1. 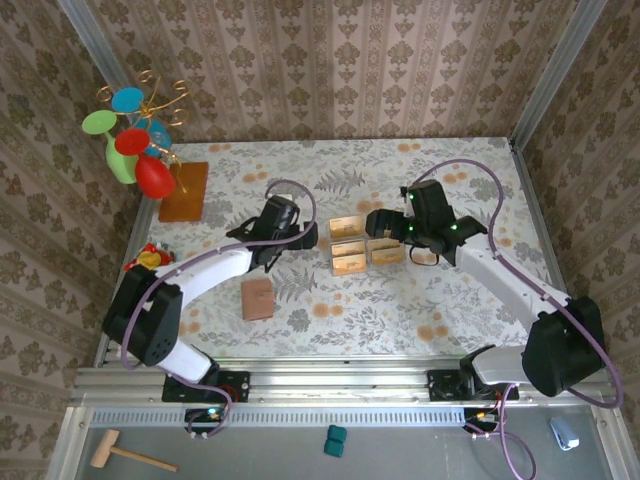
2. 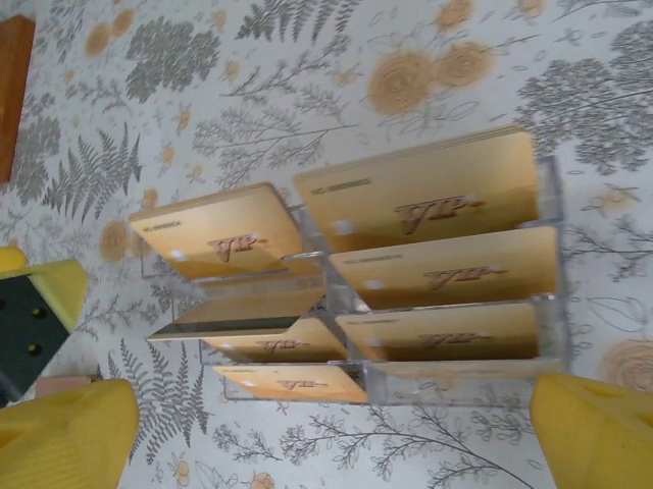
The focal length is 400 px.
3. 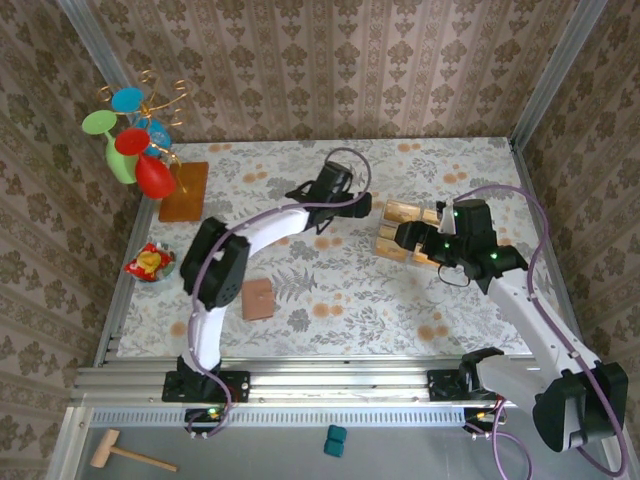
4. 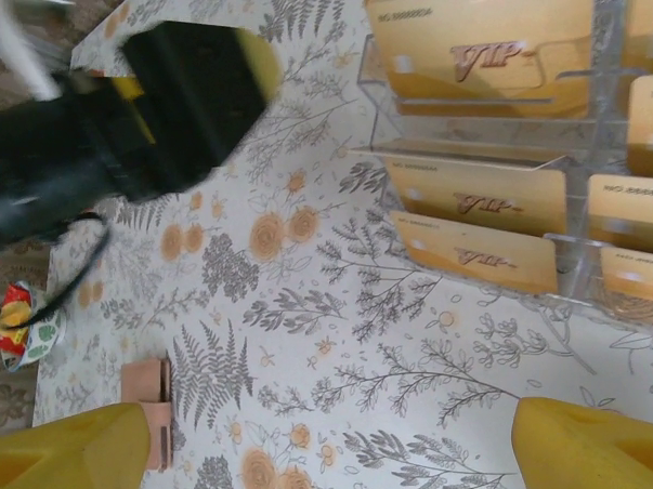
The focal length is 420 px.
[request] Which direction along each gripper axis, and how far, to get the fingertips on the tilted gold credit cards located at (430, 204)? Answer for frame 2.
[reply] right: 38mm, then up: 21mm, then forward: 75mm
